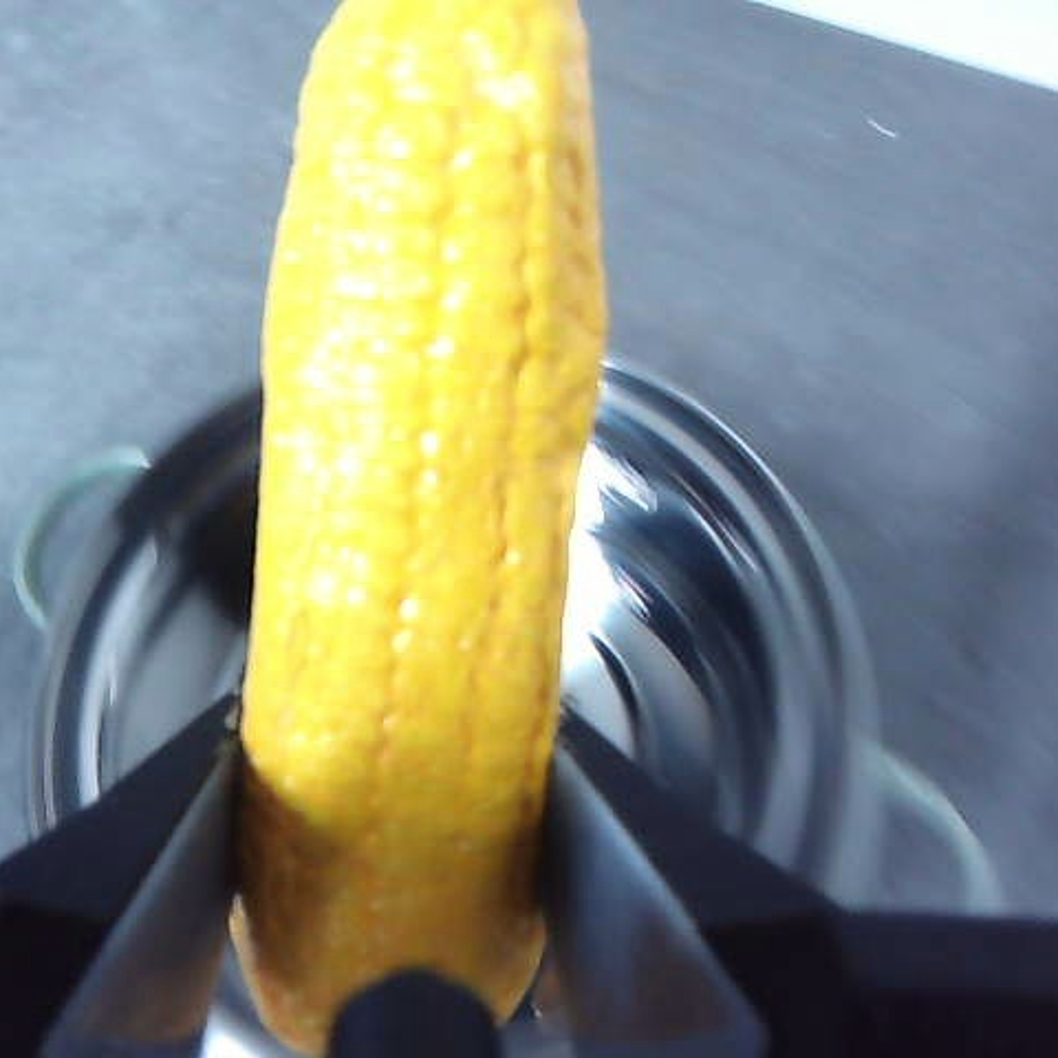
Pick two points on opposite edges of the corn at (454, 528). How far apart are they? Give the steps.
True size ~ 3.3 cm
Edge pixels: (258, 517), (570, 536)
Apparent size = sqrt((570 - 258)**2 + (536 - 517)**2) = 313 px
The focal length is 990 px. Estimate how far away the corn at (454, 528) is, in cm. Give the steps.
Depth = focal length * true size / apparent size = 990 * 3.3 / 313 = 10.4 cm
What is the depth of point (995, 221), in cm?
46.3
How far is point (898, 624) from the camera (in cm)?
39.4
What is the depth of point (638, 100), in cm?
53.8
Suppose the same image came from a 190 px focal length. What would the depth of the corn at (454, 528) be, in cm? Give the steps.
Depth = focal length * true size / apparent size = 190 * 3.3 / 313 = 2.0 cm
